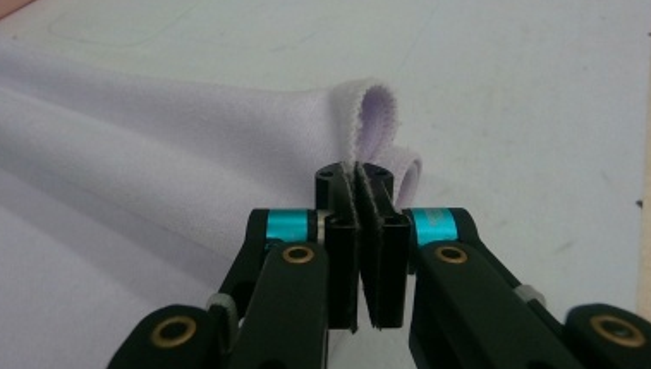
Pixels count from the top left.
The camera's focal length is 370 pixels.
Comparing how far the surface at 103,362 and the surface at 565,84 are from the camera, the nearer is the surface at 103,362.
Measured point to point, the surface at 93,320 and the surface at 103,362 are two centimetres apart.
Looking through the camera, the surface at 521,150 is about eighteen centimetres away.
